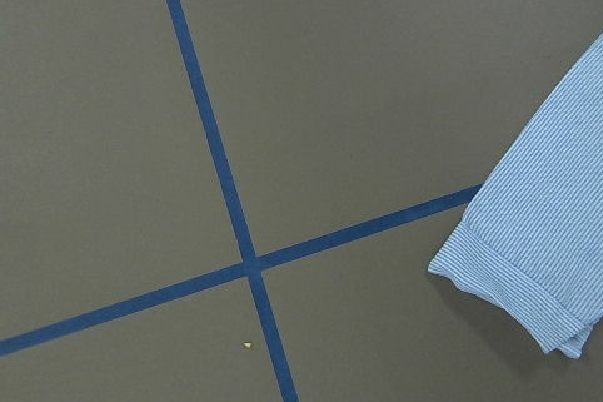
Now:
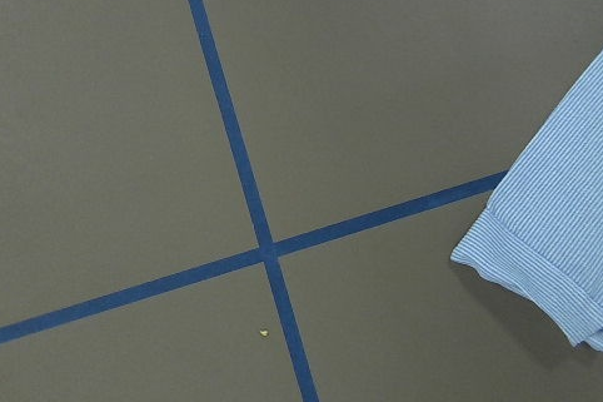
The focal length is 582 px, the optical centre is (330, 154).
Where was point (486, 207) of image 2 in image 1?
[461, 220]
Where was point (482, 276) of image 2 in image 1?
[457, 286]
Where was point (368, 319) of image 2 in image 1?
[348, 330]
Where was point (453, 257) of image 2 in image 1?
[430, 269]
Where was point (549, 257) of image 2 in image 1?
[523, 267]
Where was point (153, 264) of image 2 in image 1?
[140, 280]
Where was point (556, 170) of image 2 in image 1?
[529, 183]
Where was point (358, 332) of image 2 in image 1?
[339, 343]
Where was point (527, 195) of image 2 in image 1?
[501, 208]
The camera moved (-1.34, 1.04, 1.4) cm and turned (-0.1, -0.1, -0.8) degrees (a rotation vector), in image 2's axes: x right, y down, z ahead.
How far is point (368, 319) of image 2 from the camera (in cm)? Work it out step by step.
In image 1: (348, 330)
Lens distortion: small
Without the rotation = (348, 330) rotated by (0.1, 0.1, 0.8) degrees = (347, 329)
Disparity in x = 347 - 368 = -21 px
Pixels from centre = 347 - 330 = 17 px
Depth = (focal length × move right - pixels from centre × move ahead) / disparity = (582 × (-1.34) - 17 × 1.4) / (-21) = (-779.88 - 23.8) / (-21) = -803.68 / (-21) = 38.3 cm
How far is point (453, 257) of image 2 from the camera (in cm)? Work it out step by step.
In image 1: (430, 269)
Lens distortion: small
Without the rotation = (430, 269) rotated by (0.1, 0.1, 0.8) degrees = (429, 269)
Disparity in x = 429 - 453 = -24 px
Pixels from centre = 429 - 330 = 99 px
Depth = (focal length × move right - pixels from centre × move ahead) / disparity = (582 × (-1.34) - 99 × 1.4) / (-24) = (-779.88 - 138.6) / (-24) = -918.48 / (-24) = 38.3 cm
